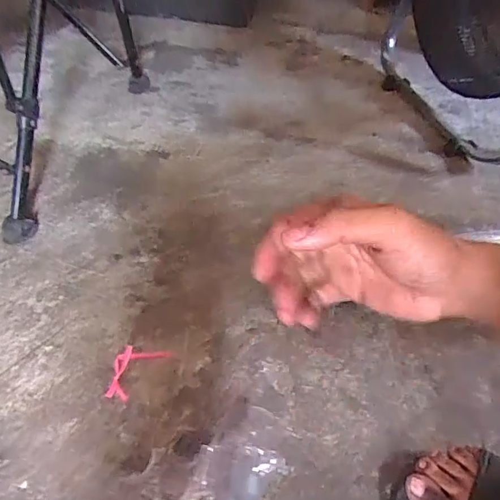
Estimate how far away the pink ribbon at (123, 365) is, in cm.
61.1
